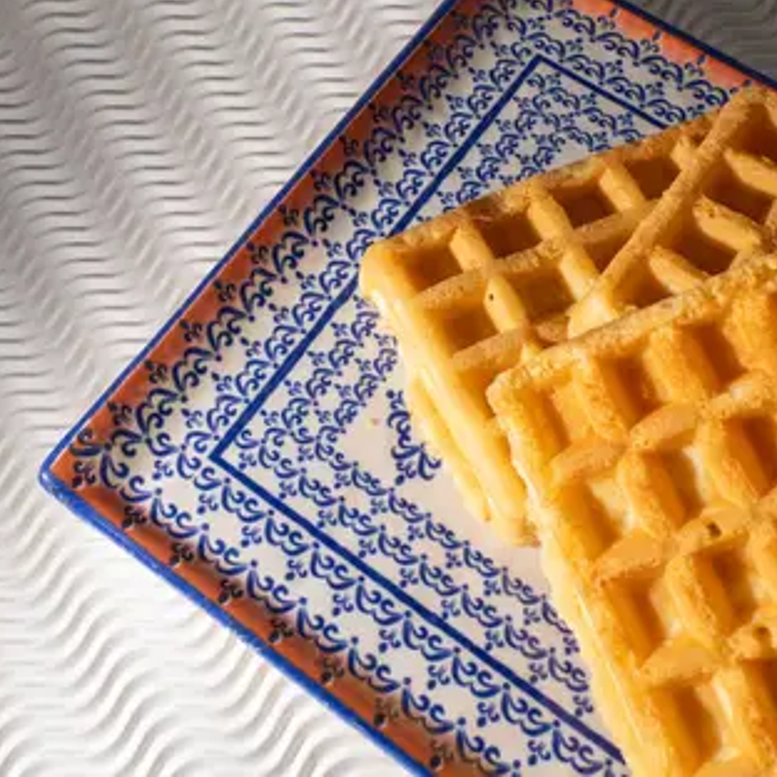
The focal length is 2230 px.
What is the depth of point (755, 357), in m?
0.429
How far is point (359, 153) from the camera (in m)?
0.512
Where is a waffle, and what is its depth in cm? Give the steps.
Pixel: (511, 292)
Opposite edges: (442, 456), (706, 118)
Span in the image = sqrt((706 - 442)**2 + (456 - 118)**2) = 429 px
True span ~ 9.0 cm
Distance from the camera = focal length * true span / span in the image = 2230 * 9.0 / 429 = 46.8 cm
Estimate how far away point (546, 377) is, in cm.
43.1
